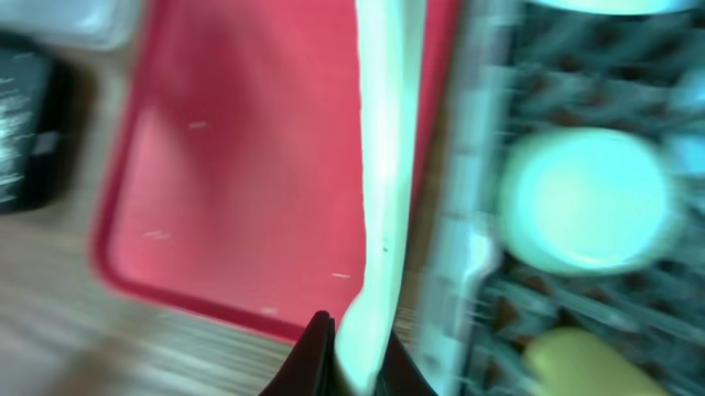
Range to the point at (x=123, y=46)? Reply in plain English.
The estimated depth of the point at (x=123, y=46) from the camera is 38.2 centimetres.
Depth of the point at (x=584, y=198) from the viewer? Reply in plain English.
The estimated depth of the point at (x=584, y=198) from the camera is 24.1 centimetres.
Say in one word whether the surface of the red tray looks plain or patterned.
plain
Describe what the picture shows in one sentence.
A blurry close view shows a dark gripper holding a long, pale green object above a red tray, with a rack or bin of pale rounded items to the right.
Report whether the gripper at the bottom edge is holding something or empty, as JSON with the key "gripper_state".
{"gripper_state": "holding something"}
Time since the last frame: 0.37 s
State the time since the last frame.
0.37 s
